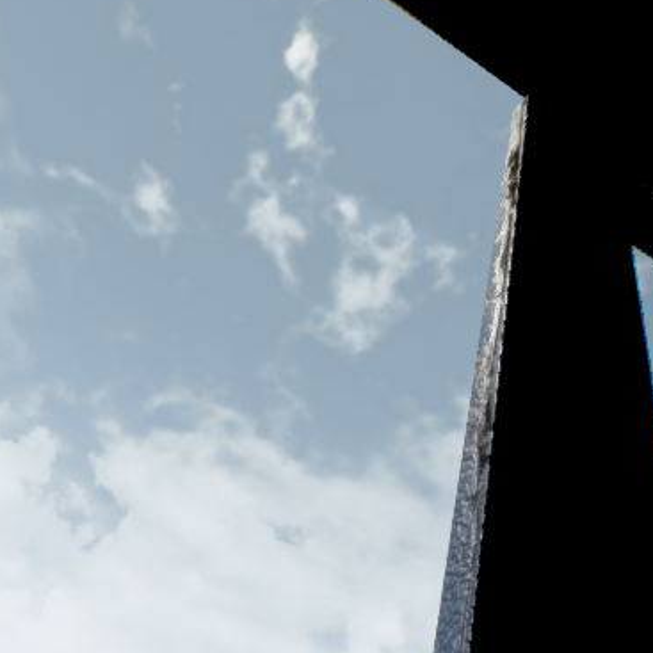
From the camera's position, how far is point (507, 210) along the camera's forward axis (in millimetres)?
4340

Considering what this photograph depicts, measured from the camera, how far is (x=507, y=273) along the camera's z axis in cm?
366

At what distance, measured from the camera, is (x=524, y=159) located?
480 cm

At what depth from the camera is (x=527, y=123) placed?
5.31 metres

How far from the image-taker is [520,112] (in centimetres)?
566

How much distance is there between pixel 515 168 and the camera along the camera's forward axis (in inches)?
189

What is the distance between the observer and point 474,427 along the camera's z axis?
9.50 ft

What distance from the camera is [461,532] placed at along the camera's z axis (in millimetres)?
2464
